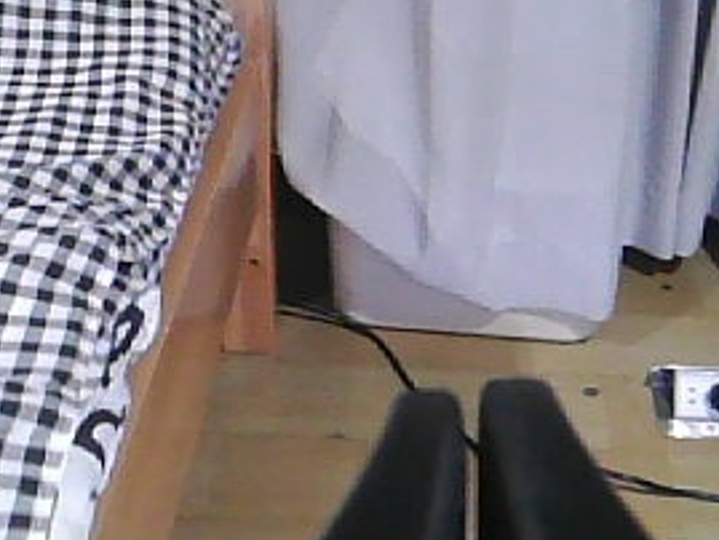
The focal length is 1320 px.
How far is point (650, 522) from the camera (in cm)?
140.0
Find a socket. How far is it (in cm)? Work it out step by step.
Location: (682, 388)
Edges: (704, 367), (704, 437)
Apparent size = 437 − 367 = 70 px
Physical size ≈ 8.0 cm
Depth = focal length × physical size ÷ apparent size = 1320 × 8.0 ÷ 70 = 150.9 cm
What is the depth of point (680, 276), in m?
1.791
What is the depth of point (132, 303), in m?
0.815
